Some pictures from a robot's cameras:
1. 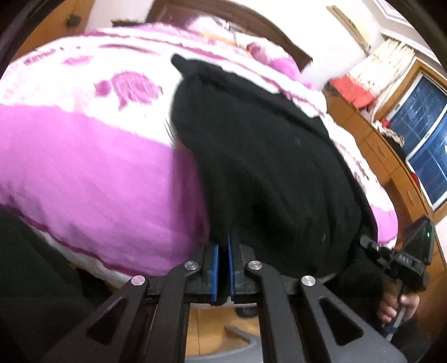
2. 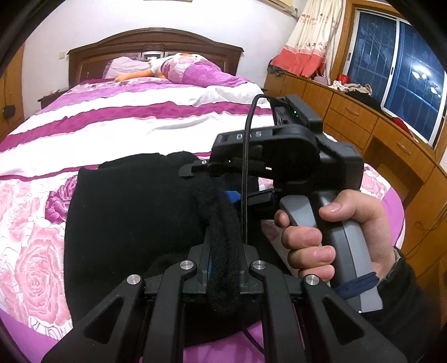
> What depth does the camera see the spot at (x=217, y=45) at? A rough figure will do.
150 centimeters.
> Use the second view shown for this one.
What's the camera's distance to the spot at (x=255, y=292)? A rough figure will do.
6 centimeters.
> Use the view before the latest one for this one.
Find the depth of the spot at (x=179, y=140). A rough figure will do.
15 centimeters.
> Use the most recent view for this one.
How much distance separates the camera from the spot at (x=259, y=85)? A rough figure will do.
208 centimeters.
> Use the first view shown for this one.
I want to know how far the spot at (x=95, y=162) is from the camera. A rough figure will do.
11 centimeters.
